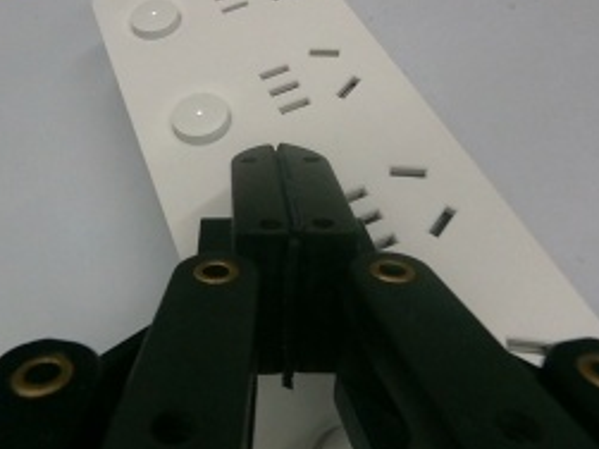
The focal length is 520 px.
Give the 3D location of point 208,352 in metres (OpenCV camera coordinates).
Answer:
(-0.011, 0.015, 0.060)

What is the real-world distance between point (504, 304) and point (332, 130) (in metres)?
0.054

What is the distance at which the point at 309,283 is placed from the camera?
8.2cm

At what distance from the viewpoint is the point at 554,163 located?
0.521ft

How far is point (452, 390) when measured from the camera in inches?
2.20

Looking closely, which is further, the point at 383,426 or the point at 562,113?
the point at 562,113

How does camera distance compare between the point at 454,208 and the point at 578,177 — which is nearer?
the point at 454,208

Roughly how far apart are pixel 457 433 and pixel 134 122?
0.109 m

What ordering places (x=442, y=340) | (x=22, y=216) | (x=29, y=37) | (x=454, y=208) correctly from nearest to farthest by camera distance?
1. (x=442, y=340)
2. (x=454, y=208)
3. (x=22, y=216)
4. (x=29, y=37)

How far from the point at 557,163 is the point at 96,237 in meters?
0.136

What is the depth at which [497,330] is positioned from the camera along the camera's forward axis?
0.099 m

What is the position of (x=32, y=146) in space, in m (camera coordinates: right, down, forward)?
(-0.091, -0.026, 0.167)

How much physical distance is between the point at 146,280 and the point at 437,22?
136 millimetres

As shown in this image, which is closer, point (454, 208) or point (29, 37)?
point (454, 208)

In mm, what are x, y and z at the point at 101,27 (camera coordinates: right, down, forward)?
(-61, -60, 152)

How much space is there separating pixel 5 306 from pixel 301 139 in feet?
0.313

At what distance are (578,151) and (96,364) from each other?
0.150 metres

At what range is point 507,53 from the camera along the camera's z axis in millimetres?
181

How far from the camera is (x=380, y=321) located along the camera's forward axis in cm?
6.8

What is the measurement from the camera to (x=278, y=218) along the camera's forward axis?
0.084 meters

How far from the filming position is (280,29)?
14.6cm

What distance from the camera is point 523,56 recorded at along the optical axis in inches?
7.11

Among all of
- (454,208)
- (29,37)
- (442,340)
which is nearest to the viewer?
(442,340)
